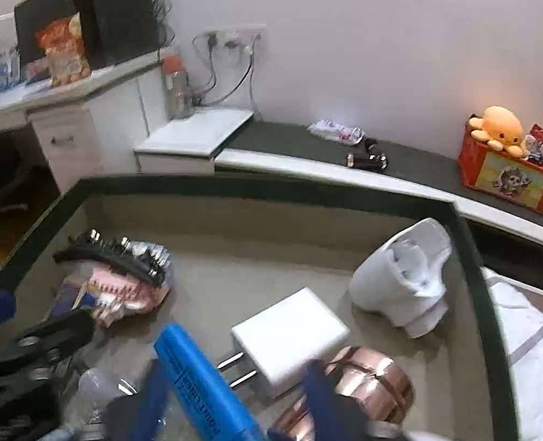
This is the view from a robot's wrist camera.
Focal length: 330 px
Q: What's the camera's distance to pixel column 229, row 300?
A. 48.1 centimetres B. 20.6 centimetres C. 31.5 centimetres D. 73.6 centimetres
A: B.
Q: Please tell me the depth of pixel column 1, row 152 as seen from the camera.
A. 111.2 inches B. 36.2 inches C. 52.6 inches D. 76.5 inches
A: C.
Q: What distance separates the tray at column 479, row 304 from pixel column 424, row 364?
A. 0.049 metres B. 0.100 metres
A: A.
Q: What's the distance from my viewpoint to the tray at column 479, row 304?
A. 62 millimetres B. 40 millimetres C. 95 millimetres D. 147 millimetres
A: D.
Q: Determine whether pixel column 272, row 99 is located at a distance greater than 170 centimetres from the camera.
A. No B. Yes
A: A.
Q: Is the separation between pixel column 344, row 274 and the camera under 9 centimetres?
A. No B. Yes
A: A.
